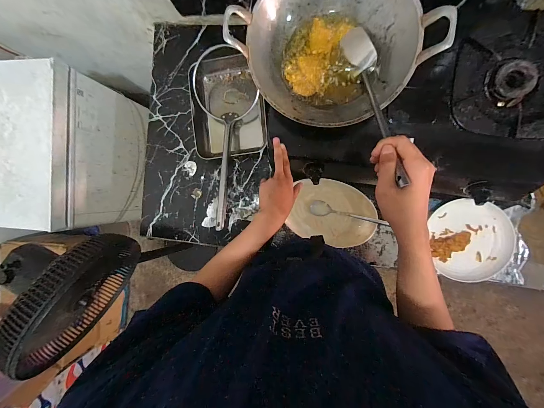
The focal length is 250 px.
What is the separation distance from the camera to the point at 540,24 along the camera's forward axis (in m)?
0.45

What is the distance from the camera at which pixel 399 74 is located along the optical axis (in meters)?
0.43

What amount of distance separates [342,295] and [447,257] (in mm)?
356

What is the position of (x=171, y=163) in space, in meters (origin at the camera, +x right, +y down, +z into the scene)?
(-0.290, -0.118, 0.716)

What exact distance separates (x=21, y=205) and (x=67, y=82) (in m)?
0.38

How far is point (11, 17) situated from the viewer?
0.75 metres

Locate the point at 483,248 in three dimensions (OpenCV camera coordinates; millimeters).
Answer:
(505, 107, 591)

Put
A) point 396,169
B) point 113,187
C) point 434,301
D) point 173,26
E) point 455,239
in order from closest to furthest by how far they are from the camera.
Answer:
point 396,169 → point 434,301 → point 455,239 → point 173,26 → point 113,187

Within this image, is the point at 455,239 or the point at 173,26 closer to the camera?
the point at 455,239

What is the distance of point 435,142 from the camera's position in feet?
1.67

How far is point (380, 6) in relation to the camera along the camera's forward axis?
451mm

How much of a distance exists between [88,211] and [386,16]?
3.187ft

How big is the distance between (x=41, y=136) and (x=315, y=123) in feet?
2.47

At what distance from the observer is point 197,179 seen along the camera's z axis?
0.71 metres

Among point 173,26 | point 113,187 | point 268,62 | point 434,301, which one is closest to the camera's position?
point 434,301

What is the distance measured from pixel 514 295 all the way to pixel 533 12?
4.870 feet

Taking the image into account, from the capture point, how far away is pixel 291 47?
49.4cm

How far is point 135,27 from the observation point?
72.6 cm

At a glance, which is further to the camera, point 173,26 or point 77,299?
point 173,26

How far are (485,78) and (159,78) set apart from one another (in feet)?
2.58

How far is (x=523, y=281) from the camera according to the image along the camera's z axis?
0.58 metres

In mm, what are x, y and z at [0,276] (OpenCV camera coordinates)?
(-619, 165, 566)

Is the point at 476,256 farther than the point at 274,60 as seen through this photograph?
Yes
